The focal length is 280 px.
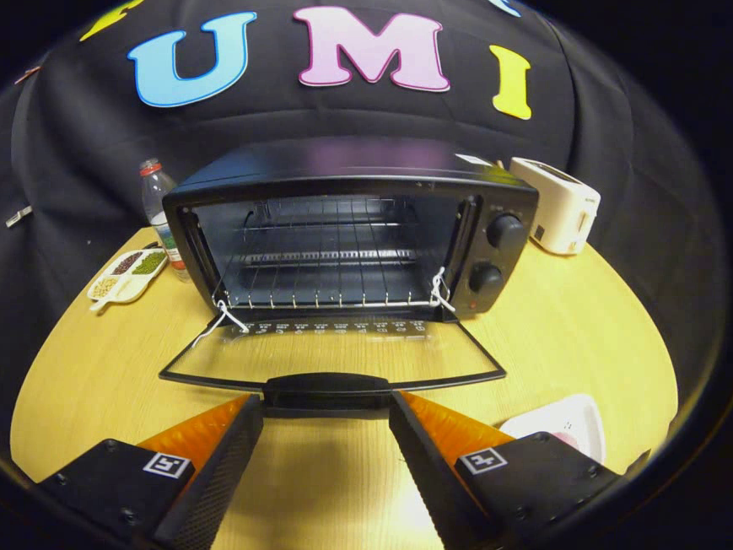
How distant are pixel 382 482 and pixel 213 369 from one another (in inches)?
8.57

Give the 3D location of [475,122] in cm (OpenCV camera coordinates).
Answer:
(30.1, -45.5, 57.9)

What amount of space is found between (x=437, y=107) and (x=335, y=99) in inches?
9.70

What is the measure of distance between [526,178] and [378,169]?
47.4 cm

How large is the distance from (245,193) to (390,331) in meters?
0.223

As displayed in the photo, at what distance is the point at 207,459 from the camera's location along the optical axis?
2.54 inches

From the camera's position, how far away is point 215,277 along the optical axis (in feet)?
0.837

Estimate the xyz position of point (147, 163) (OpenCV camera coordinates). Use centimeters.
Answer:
(-27.6, -17.6, 24.6)

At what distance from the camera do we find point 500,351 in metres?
0.290

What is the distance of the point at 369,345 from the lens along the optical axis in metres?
0.292

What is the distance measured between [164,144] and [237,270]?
0.497m

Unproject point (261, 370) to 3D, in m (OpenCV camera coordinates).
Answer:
(-0.106, 0.114, 0.256)

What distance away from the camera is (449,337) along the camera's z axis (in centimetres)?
30.5

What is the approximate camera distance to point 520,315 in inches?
13.21

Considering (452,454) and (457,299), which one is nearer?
(452,454)

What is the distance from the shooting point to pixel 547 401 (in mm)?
231

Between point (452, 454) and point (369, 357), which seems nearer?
point (452, 454)

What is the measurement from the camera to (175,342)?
274mm

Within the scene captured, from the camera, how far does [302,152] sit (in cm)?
25.9

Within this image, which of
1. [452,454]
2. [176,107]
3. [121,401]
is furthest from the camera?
[176,107]

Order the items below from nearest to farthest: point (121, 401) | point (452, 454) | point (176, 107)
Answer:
point (452, 454) → point (121, 401) → point (176, 107)

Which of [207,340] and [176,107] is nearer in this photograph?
[207,340]

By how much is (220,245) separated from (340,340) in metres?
0.176
